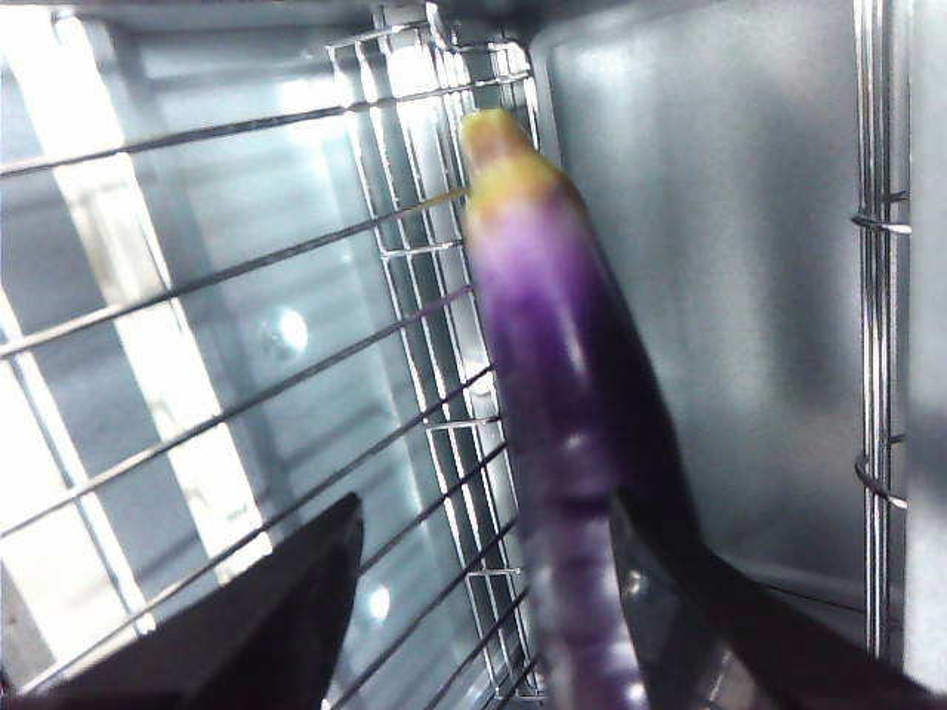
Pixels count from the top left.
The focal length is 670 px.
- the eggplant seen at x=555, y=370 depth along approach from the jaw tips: 1.8 centimetres
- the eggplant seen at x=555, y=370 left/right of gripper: Right
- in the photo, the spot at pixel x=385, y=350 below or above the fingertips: Above
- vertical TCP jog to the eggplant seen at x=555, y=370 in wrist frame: Up by 2.1 centimetres
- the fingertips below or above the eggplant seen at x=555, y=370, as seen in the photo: Below
